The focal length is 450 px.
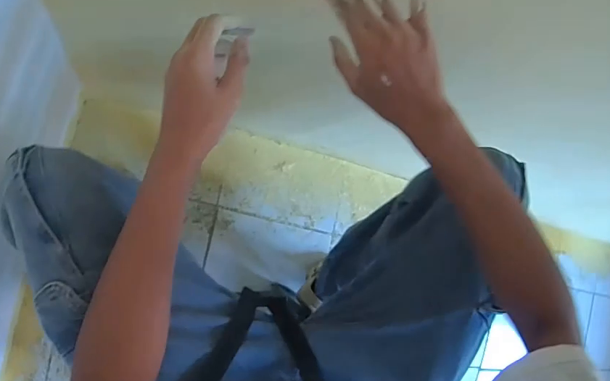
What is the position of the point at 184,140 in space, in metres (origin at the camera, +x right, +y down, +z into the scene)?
(-0.107, -0.045, 0.385)

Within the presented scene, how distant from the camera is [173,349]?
425 millimetres

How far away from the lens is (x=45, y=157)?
15.86 inches

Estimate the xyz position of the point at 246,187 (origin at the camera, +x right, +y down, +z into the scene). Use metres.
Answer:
(-0.139, -0.008, 1.058)

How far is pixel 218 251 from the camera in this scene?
1024 millimetres

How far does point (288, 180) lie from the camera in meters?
1.090

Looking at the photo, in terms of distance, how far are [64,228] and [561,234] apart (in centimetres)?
158.3

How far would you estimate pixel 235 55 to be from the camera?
41.8 centimetres

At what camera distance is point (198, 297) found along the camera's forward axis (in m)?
0.461

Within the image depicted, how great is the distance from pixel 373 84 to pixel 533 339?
0.311 metres

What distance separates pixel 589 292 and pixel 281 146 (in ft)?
4.561

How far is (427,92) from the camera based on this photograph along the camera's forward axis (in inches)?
16.32

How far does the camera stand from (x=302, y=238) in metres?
1.077

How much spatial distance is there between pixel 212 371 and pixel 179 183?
20.4 cm

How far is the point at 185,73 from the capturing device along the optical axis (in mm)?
388

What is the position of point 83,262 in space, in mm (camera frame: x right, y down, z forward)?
(-210, 72, 385)
